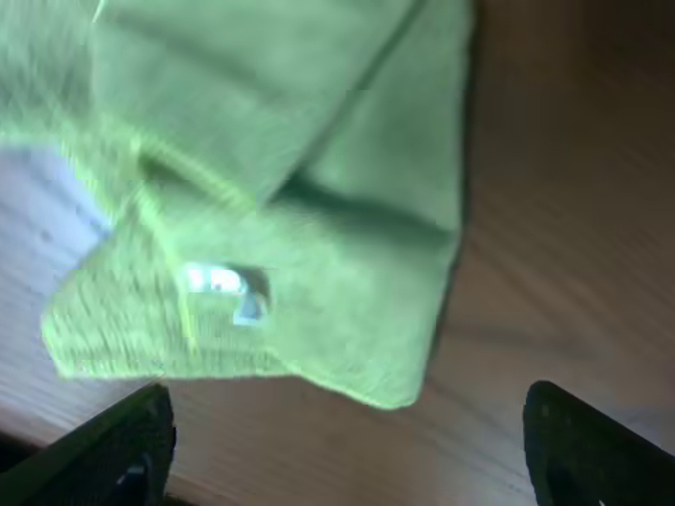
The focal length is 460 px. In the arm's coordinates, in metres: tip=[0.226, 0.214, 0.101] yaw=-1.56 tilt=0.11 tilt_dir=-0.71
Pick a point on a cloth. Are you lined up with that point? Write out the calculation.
Cloth: at (251, 118)
Where the gripper would land: (325, 243)
Error right in the image ≈ -0.028 m
Error up in the image ≈ 0.052 m
Image right, in the arm's axes = (cos(yaw), sin(yaw)) = (cos(-1.56), sin(-1.56)) = (0.011, -1.000)
Image up, in the arm's axes = (-sin(yaw), cos(yaw)) = (1.000, 0.011)
Move = error right · image right + error up · image up = -0.028 · (0.011, -1.000) + 0.052 · (1.000, 0.011) = (0.052, 0.029) m
Goal = tip + move = (0.226, 0.214) + (0.052, 0.029) = (0.278, 0.243) m
Distance to move = √(0.052² + 0.029²) = 0.060 m
Lined up (within 0.02 m)? 0.060 ≥ 0.02, so no
